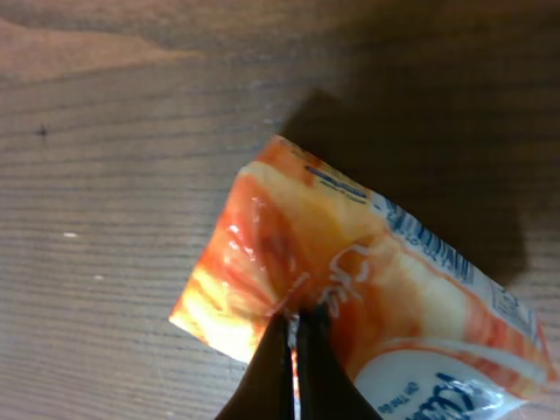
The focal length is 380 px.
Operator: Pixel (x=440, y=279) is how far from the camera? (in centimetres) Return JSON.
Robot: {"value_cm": 7.9}
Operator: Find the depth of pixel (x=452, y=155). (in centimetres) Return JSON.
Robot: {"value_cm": 8.9}
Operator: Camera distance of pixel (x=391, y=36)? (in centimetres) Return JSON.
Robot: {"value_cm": 8.6}
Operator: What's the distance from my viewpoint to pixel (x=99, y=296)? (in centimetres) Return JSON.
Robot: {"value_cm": 13.7}
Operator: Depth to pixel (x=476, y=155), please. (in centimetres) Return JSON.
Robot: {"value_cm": 8.8}
